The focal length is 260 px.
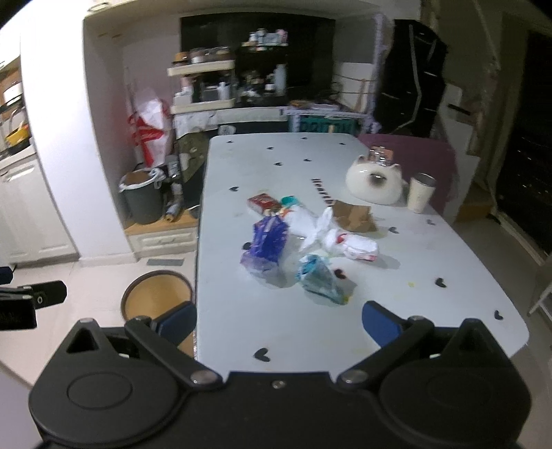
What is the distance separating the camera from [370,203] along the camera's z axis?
0.71 metres

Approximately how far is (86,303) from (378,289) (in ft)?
5.15

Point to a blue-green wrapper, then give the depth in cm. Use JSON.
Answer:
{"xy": [321, 278], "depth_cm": 42.6}

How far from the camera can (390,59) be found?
0.96 metres

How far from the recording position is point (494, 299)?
17.23 inches

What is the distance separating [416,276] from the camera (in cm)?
49.9

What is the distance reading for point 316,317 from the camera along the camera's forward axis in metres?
0.42

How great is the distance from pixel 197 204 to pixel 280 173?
779mm

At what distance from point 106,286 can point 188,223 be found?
2.212 feet

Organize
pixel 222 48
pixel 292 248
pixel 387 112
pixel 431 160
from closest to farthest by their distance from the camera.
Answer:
pixel 292 248, pixel 222 48, pixel 387 112, pixel 431 160

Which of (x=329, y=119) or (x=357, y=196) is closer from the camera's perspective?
(x=357, y=196)

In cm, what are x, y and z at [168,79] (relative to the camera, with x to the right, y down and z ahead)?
(-69.4, -97.6, 123.0)

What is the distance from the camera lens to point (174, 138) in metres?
1.26

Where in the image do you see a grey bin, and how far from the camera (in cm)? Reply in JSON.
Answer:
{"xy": [141, 199], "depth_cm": 126.5}

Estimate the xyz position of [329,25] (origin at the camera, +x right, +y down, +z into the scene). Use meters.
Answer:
(0.297, -1.336, 1.172)

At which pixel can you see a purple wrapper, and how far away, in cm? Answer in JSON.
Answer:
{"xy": [266, 247], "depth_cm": 47.1}

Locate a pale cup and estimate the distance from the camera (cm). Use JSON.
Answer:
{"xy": [421, 192], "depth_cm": 63.1}

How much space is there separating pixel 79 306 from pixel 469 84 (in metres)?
2.85

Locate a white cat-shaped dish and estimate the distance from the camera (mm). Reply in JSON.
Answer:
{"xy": [374, 185], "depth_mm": 669}

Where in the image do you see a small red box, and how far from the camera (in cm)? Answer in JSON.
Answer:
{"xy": [264, 204], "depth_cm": 61.6}

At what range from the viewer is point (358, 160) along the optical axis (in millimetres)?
689

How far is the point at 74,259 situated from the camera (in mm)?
1378

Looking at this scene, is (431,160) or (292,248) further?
(431,160)
